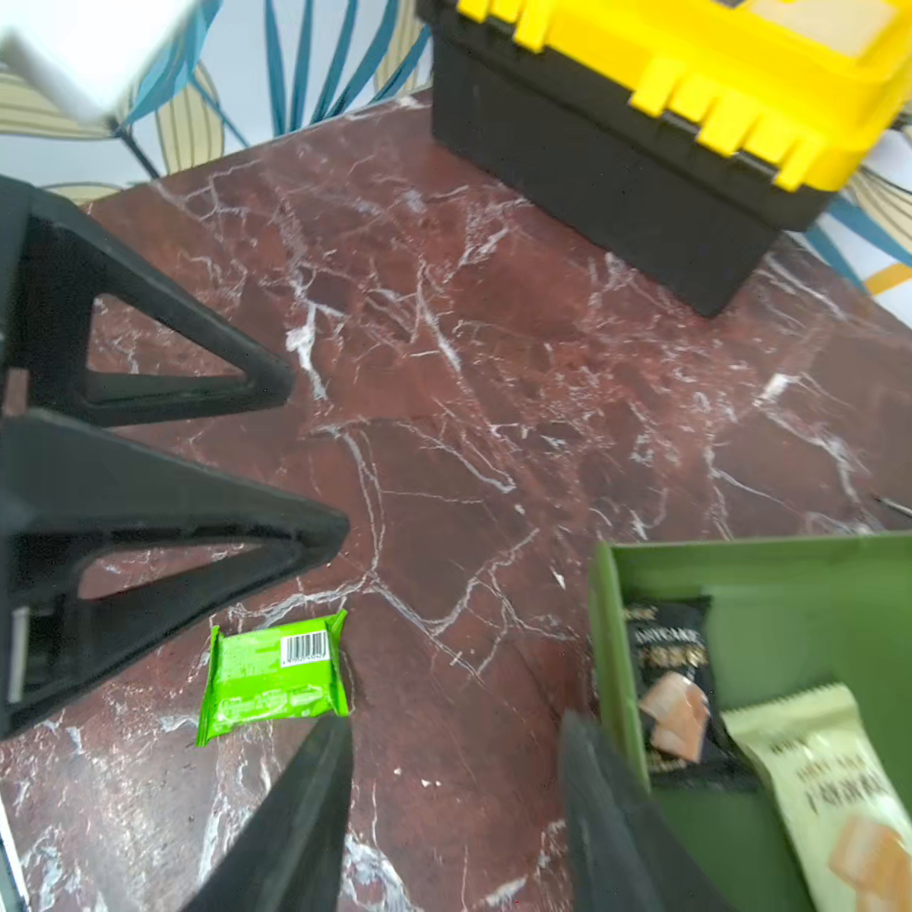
### With y measured upward from the image's bottom edge, which of the pale yellow packet located at (x=869, y=869) or the bright green packet located at (x=277, y=666) comes first when sorting by y ascending?
The pale yellow packet.

### If the bright green packet located at (x=277, y=666) were removed, would the number of items to the right of the gripper, from the camera's view, go down?
No.

### After rotating the image 180 degrees, does the bright green packet located at (x=277, y=666) appear to the left of the black packet located at (x=666, y=625)?
No.

### Of the two sideways gaps around the pale yellow packet located at (x=869, y=869), is the gap to the left border the smaller one?
No.

